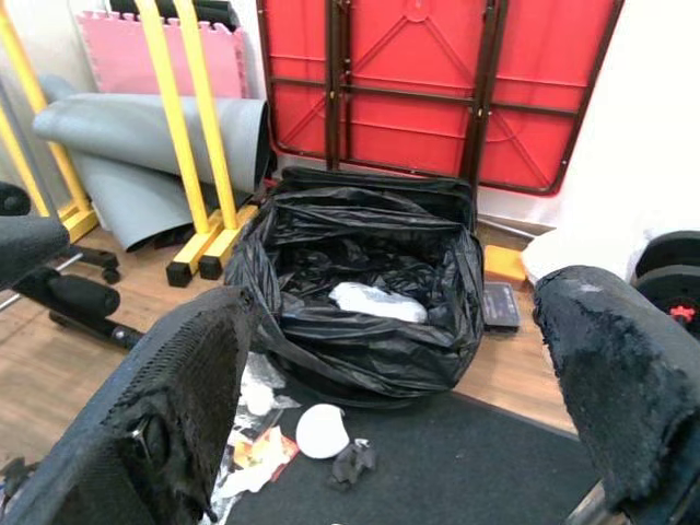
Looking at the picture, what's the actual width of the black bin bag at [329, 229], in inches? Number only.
19.3
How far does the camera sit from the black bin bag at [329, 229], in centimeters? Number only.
96.2
